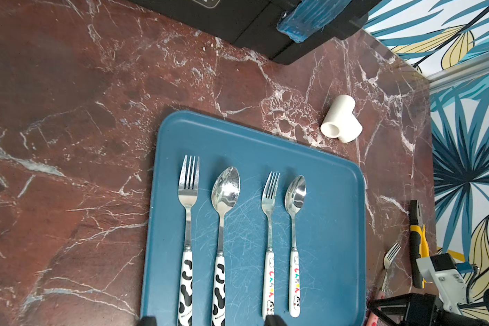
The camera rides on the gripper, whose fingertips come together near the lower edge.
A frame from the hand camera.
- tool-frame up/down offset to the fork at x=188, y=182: 2.3 centimetres down
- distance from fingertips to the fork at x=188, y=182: 18.4 centimetres
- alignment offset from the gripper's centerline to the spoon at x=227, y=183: 2.0 centimetres to the right and 2.6 centimetres down
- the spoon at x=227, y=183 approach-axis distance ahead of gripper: 18.4 centimetres
